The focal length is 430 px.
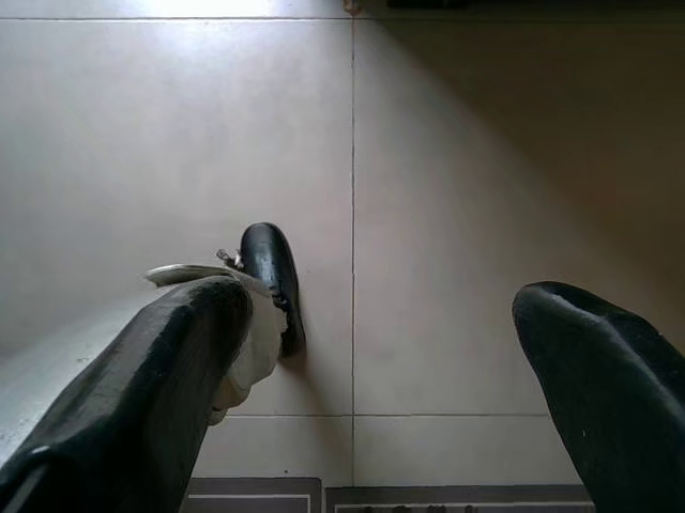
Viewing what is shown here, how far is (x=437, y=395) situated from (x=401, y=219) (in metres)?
0.279

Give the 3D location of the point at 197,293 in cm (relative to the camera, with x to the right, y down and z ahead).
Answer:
(-2.8, 0.8, 8.4)

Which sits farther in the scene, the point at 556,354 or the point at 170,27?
the point at 170,27

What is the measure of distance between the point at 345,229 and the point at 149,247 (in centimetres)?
29.4

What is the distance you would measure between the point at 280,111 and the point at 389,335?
370mm

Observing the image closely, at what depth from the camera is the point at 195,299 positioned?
0.265 ft

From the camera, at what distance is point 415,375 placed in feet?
2.192

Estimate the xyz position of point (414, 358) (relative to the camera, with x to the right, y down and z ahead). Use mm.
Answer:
(109, 163, 666)

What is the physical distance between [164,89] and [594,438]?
2.258 feet

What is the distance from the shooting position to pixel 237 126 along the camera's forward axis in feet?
2.069

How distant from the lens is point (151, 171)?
0.636 m

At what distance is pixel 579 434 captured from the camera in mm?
79

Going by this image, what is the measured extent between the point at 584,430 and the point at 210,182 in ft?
2.047

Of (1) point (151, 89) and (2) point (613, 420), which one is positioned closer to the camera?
(2) point (613, 420)

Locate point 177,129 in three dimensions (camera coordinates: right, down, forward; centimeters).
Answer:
(-24.4, -18.0, 63.2)

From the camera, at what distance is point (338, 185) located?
2.096 feet

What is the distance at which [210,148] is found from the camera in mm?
633

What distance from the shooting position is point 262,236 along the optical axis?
2.046 feet

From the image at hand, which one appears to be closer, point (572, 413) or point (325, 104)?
point (572, 413)

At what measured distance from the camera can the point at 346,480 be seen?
0.684m

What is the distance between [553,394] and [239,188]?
597 mm
